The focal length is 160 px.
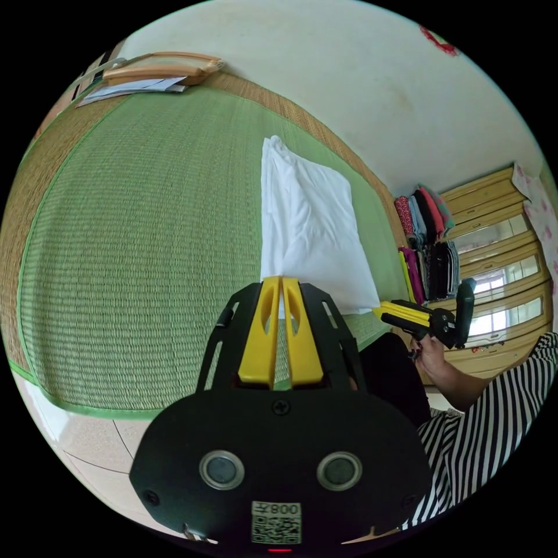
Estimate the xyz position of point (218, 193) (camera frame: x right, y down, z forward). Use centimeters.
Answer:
(-9.6, -13.9, 22.2)

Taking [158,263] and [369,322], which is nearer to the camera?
[158,263]

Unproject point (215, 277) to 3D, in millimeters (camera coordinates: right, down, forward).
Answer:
(-81, -8, 197)

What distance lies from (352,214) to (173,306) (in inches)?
19.52

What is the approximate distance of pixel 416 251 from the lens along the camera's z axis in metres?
1.007

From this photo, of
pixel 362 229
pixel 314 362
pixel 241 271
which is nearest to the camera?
pixel 314 362

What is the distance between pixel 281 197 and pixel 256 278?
171mm

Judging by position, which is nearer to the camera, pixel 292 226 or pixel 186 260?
pixel 186 260

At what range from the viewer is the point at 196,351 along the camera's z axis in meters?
0.161

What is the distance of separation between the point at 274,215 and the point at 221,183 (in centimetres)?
10.4

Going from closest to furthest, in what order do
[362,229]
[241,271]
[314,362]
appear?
[314,362]
[241,271]
[362,229]

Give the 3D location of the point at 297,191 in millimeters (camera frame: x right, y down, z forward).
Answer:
(34, -188, 304)

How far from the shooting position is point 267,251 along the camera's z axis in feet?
0.803

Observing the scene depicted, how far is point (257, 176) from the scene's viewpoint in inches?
10.84

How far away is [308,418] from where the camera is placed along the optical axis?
0.142ft

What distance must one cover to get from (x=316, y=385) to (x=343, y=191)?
53.5cm

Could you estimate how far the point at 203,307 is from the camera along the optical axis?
179 mm

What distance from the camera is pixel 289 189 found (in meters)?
0.301

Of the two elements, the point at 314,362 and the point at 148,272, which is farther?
the point at 148,272

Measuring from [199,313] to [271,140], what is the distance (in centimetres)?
41.2

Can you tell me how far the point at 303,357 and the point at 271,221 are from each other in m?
0.236

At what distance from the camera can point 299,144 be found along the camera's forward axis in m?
0.406

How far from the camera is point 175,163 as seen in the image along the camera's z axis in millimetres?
184
